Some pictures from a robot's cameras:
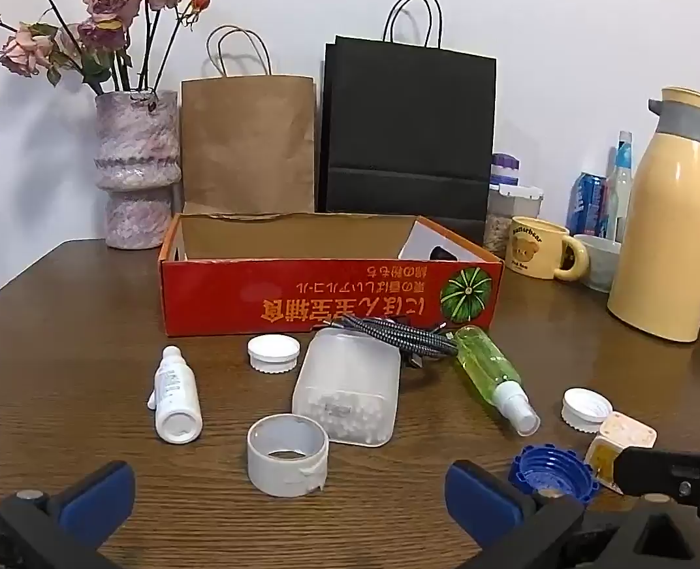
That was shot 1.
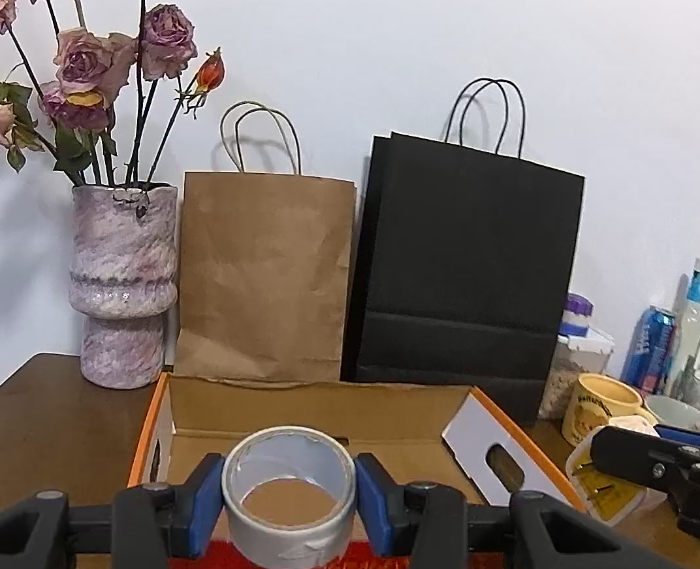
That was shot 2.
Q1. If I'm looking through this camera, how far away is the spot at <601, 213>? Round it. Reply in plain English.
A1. That's 27 inches.

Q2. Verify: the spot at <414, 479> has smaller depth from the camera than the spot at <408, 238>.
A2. yes

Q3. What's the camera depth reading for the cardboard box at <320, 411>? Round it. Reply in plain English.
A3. Roughly 19 inches from the viewpoint.

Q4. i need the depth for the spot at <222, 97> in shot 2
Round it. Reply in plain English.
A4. About 23 inches from the camera.

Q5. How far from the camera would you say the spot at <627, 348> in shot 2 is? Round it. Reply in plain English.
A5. About 29 inches from the camera.

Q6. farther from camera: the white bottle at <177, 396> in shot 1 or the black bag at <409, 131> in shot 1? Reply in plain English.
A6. The black bag is more distant.

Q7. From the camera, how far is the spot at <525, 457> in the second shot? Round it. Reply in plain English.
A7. Around 16 inches.

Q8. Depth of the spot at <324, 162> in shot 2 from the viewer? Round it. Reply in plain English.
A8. I'd say 24 inches.

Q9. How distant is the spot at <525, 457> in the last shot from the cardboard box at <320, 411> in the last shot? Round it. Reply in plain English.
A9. Somewhere around 8 inches.

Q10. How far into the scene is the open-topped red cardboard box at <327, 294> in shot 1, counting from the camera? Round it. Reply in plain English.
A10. It's roughly 17 inches from the lens.

